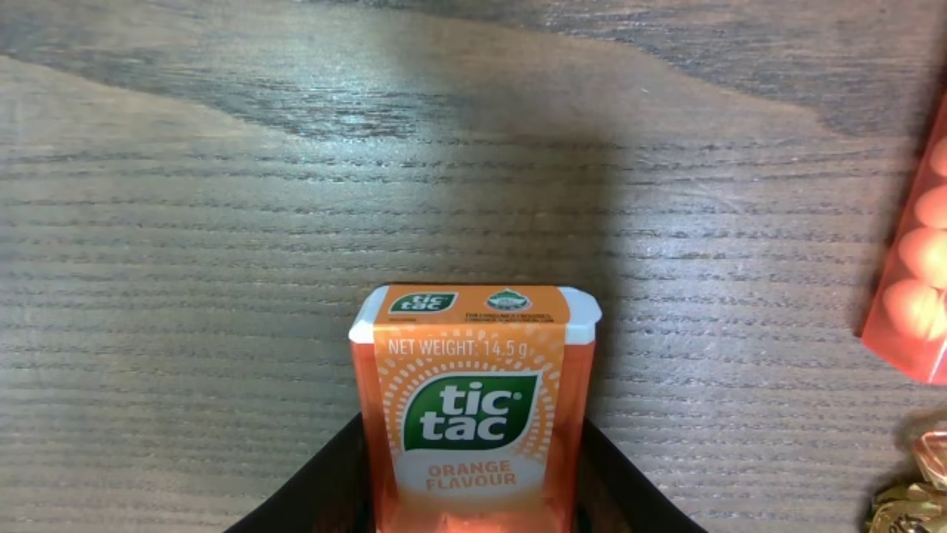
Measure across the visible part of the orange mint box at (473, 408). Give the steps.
True size ~ 3.6 cm
Edge pixels: (361, 408), (583, 408)
Size in pixels = 583 - 361 = 222 px
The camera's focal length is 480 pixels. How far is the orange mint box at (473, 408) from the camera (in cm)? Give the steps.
Distance = focal length * true size / size in pixels = 480 * 3.6 / 222 = 7.8 cm
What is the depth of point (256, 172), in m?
0.082
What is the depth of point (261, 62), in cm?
7.7
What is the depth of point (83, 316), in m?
0.093
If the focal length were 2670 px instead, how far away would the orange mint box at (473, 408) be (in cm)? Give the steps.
Distance = focal length * true size / size in pixels = 2670 * 3.6 / 222 = 43.3 cm
